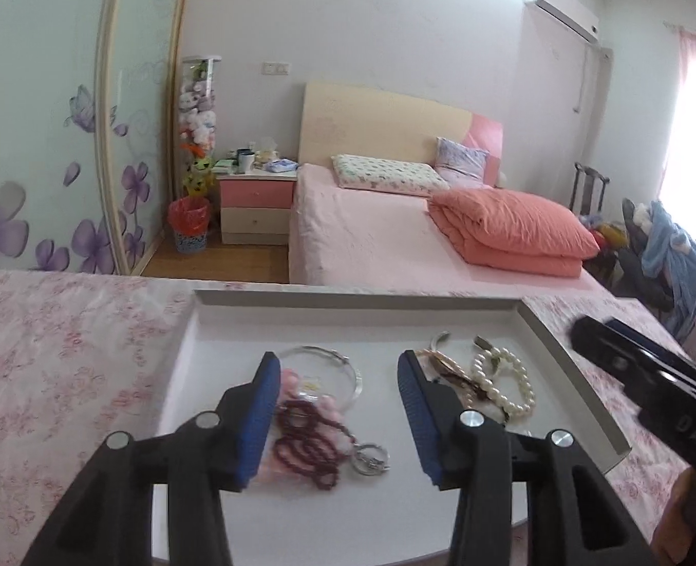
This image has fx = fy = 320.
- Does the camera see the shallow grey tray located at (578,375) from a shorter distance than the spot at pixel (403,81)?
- yes
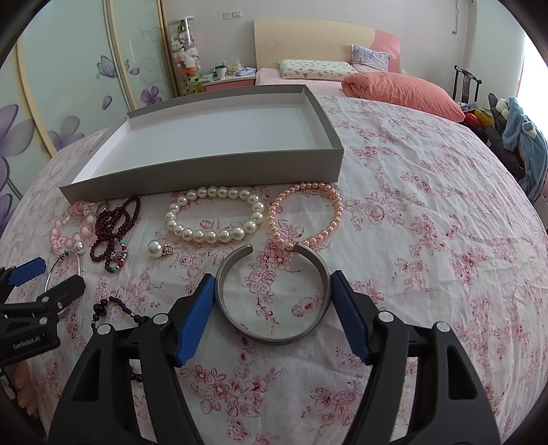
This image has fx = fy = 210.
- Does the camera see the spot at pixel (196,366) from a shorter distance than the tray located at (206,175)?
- yes
